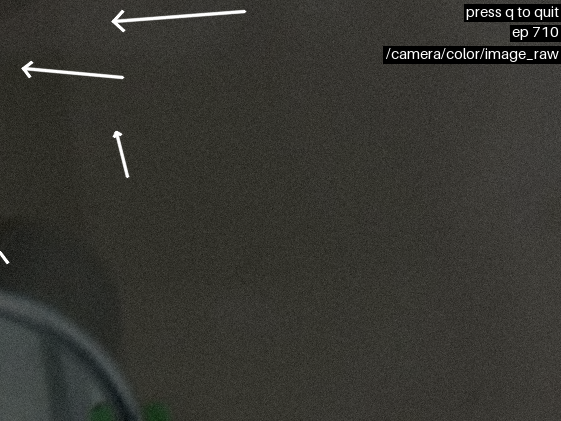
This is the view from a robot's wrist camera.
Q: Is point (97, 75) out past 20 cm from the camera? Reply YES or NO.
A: YES
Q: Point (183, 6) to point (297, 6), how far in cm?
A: Roughly 4.6 cm in a straight line.
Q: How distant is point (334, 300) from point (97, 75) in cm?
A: roughly 14.1 cm
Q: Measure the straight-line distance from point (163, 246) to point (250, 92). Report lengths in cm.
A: Approximately 7.7 cm.
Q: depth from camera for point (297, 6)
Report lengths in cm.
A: Roughly 26.7 cm.
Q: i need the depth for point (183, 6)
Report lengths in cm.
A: 26.7 cm from the camera.
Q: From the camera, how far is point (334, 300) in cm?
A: It's about 30.0 cm away.
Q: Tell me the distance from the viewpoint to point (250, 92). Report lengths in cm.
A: Its depth is about 27.6 cm.
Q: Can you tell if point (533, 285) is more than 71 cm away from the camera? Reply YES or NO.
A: NO
